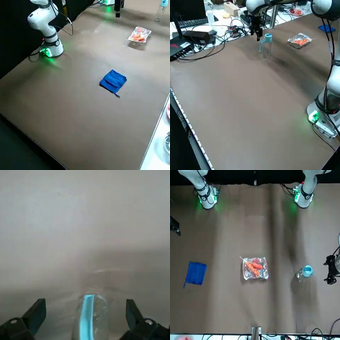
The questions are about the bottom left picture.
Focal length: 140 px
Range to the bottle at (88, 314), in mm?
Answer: 255 millimetres
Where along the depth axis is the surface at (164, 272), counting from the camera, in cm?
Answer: 33 centimetres
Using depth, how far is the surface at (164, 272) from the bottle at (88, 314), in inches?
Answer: 9 inches
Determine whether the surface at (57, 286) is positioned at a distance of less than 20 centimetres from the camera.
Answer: No
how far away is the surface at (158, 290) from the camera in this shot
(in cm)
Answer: 34 centimetres
